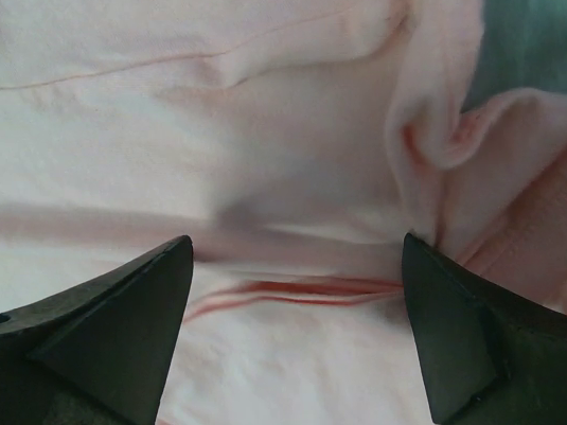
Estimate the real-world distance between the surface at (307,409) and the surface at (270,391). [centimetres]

~2.0 cm

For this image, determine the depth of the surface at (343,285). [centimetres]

~16.2 cm

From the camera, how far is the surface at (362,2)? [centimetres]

~11.5 cm

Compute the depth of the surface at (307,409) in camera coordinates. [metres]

~0.202 m

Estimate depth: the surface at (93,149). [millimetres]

~162 mm

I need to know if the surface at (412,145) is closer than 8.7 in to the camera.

Yes

